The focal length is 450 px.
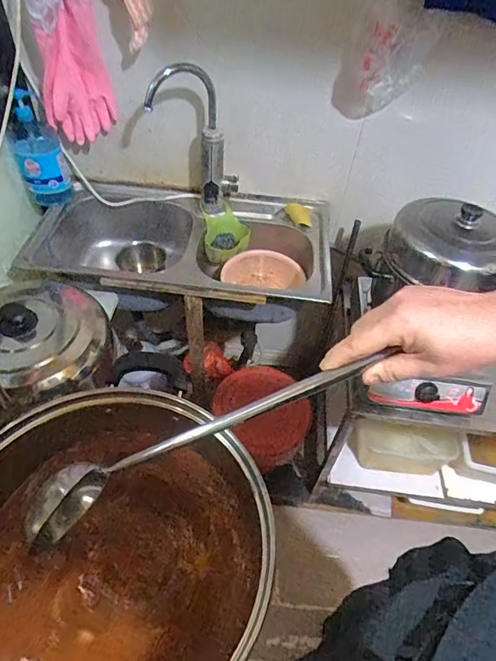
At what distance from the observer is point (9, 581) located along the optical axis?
1.715 ft

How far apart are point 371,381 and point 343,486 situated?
1.130 metres

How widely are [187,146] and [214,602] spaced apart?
3.327 ft

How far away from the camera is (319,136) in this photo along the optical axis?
4.243 feet

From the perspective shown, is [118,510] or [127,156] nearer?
[118,510]

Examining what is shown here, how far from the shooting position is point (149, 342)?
1.471 meters

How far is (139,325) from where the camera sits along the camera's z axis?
4.728 ft

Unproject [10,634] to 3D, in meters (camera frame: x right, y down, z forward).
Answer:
(-0.261, 0.334, 0.491)

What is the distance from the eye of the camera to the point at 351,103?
1.043 m

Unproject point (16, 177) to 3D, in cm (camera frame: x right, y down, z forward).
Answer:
(-58.1, -38.4, 112.2)

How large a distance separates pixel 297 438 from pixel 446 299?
3.926 ft

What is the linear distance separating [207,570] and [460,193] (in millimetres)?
1472

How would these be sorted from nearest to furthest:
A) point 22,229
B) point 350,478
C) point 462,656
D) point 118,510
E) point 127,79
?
1. point 462,656
2. point 118,510
3. point 127,79
4. point 22,229
5. point 350,478

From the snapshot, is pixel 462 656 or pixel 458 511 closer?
pixel 462 656

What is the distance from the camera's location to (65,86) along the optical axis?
1.003m

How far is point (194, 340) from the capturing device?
116.1 centimetres

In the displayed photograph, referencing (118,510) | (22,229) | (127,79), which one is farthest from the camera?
(22,229)

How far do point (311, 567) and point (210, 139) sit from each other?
48.89 inches

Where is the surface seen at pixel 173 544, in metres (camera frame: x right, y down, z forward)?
(-0.098, 0.283, 0.592)

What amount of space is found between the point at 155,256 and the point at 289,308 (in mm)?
407

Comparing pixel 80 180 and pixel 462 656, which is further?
pixel 80 180

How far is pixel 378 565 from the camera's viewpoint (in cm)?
140.7

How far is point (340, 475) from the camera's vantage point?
1426 millimetres
